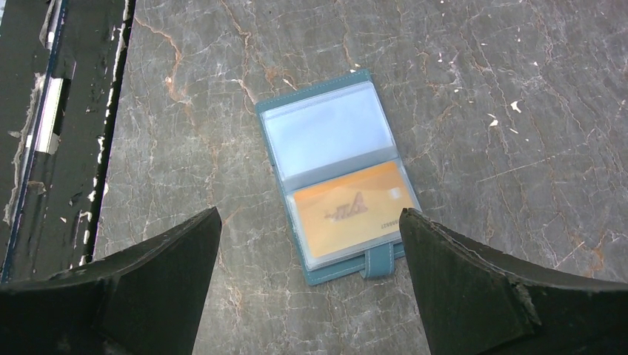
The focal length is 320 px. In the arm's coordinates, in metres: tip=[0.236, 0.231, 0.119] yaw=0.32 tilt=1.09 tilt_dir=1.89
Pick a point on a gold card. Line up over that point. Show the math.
Gold card: pixel (349, 207)
Where the gripper would land: (309, 226)
Offset right in the image ≈ 0.031 m
Offset up in the image ≈ 0.014 m
Image right, in the arm's axes = (cos(yaw), sin(yaw)) = (cos(0.32), sin(0.32)) = (0.949, 0.315)
Image up, in the arm's axes = (-sin(yaw), cos(yaw)) = (-0.315, 0.949)
Move = offset right × image right + offset up × image up = 0.031 × (0.949, 0.315) + 0.014 × (-0.315, 0.949) = (0.025, 0.023) m
Target = tip + move = (0.236, 0.231) + (0.025, 0.023) = (0.261, 0.254) m
Distance to move = √(0.025² + 0.023²) = 0.034 m
Lined up to begin with (within 0.02 m)? 0.034 ≥ 0.02, so no
